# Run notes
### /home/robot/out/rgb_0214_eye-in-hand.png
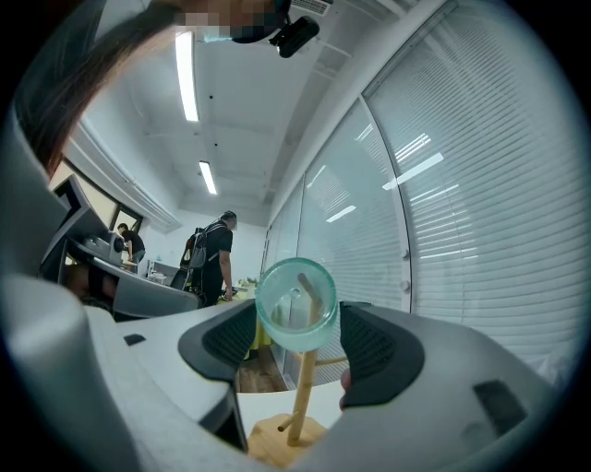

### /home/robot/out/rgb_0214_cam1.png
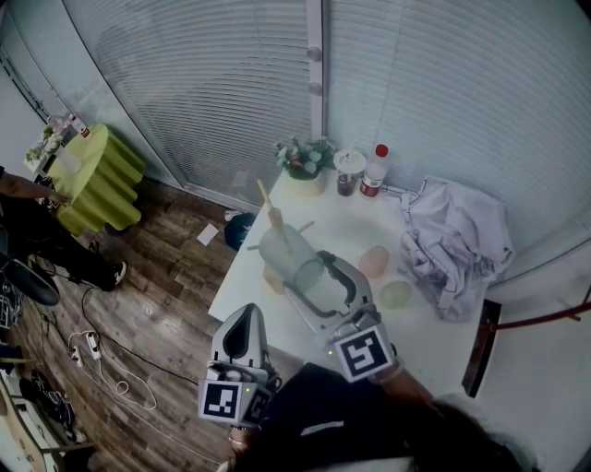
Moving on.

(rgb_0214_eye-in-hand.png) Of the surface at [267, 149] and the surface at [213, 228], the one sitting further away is the surface at [267, 149].
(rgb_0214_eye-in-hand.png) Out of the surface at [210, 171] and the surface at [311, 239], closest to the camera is the surface at [311, 239].
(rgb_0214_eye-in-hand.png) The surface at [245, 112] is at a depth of 1.88 m.
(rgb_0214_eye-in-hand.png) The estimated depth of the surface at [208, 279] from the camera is 1.21 m.
